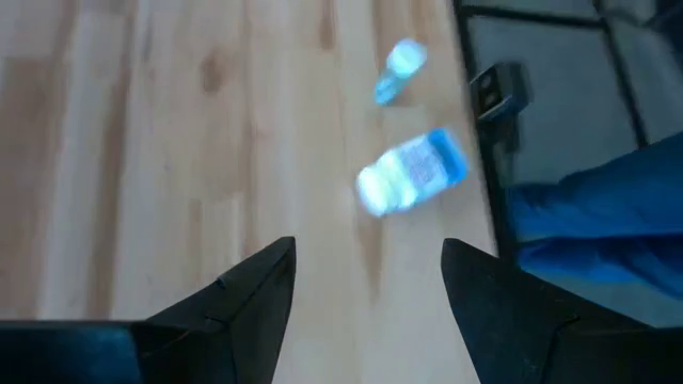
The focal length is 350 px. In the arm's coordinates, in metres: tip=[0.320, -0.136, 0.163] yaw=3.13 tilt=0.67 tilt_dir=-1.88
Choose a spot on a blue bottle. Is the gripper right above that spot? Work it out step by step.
Blue bottle: pixel (421, 166)
Spot straight below the gripper: (307, 280)
Offset right in the image ~ 0.085 m
Offset up in the image ~ 0.089 m
Image right, in the arm's axes = (cos(yaw), sin(yaw)) = (cos(3.13), sin(3.13)) = (-1.000, 0.012)
Image up, in the arm's axes = (-sin(yaw), cos(yaw)) = (-0.012, -1.000)
Move = offset right * image right + offset up * image up = 0.085 * (-1.000, 0.012) + 0.089 * (-0.012, -1.000) = (-0.086, -0.088) m
Target = tip + move = (0.320, -0.136) + (-0.086, -0.088) = (0.234, -0.224) m
Distance to move = sqrt((-0.086)**2 + (-0.088)**2) = 0.123 m
Lined up (within 0.02 m)? 0.123 >= 0.02, so no
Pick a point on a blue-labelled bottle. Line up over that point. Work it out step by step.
Blue-labelled bottle: pixel (407, 59)
Spot straight below the gripper: (307, 280)
Offset right in the image ~ 0.068 m
Offset up in the image ~ 0.172 m
Image right, in the arm's axes = (cos(yaw), sin(yaw)) = (cos(3.13), sin(3.13)) = (-1.000, 0.012)
Image up, in the arm's axes = (-sin(yaw), cos(yaw)) = (-0.012, -1.000)
Move = offset right * image right + offset up * image up = 0.068 * (-1.000, 0.012) + 0.172 * (-0.012, -1.000) = (-0.070, -0.171) m
Target = tip + move = (0.320, -0.136) + (-0.070, -0.171) = (0.250, -0.307) m
Distance to move = sqrt((-0.070)**2 + (-0.171)**2) = 0.185 m
Lined up before moving (within 0.02 m)? 0.185 >= 0.02, so no
